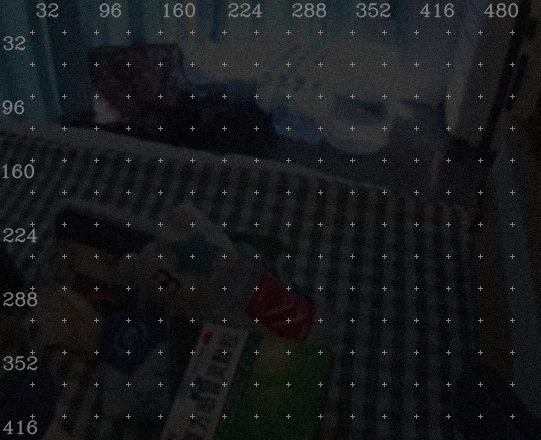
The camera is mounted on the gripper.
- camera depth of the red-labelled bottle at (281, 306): 28.7 centimeters
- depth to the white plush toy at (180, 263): 28.2 centimeters
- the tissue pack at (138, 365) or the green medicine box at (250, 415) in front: The green medicine box
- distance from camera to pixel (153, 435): 29.2 centimeters
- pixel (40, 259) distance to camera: 39.1 centimeters
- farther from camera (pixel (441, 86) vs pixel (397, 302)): Pixel (441, 86)
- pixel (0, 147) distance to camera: 48.8 centimeters
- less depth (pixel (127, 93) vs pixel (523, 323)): Pixel (523, 323)
